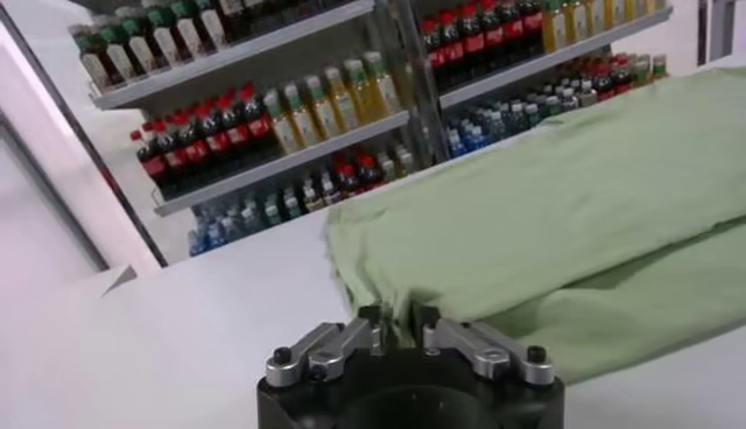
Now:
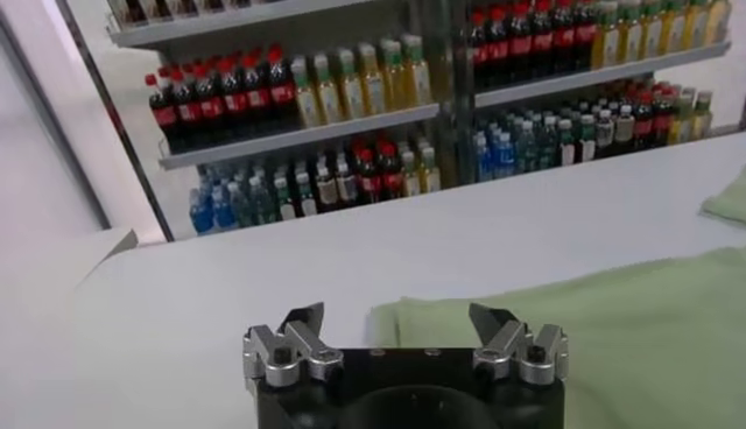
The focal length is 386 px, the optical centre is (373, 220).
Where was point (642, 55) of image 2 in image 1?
[591, 32]
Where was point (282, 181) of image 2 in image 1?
[273, 208]
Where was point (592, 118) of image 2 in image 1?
[557, 98]
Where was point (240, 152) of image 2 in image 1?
[229, 187]
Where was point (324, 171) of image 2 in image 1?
[311, 193]
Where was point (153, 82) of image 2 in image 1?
[138, 136]
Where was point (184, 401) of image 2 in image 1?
[179, 381]
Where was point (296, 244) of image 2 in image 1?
[272, 247]
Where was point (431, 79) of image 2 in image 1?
[397, 89]
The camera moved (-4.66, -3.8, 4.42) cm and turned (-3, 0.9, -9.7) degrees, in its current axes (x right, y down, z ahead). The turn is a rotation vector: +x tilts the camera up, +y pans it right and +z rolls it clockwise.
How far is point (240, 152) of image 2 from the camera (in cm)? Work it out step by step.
Match in image 1: (229, 187)
Lens distortion: small
Corrected for the turn = (229, 187) rotated by (3, -0.9, 9.7) degrees = (230, 142)
Shift in x = 230 - 240 = -10 px
Pixels from centre = 230 - 373 = -143 px
Depth = (focal length * move right - pixels from centre * move ahead) / shift = (386 * (-4.66) - (-143) * 4.42) / (-10) = (-1798.76 - (-632.06)) / (-10) = -1166.7 / (-10) = 116.7 cm
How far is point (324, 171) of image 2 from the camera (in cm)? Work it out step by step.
Match in image 1: (311, 193)
Lens distortion: small
Corrected for the turn = (311, 193) rotated by (3, -0.9, 9.7) degrees = (312, 162)
Shift in x = 312 - 324 = -12 px
Pixels from centre = 312 - 373 = -61 px
Depth = (focal length * move right - pixels from centre * move ahead) / shift = (386 * (-4.66) - (-61) * 4.42) / (-12) = (-1798.76 - (-269.62)) / (-12) = -1529.14 / (-12) = 127.4 cm
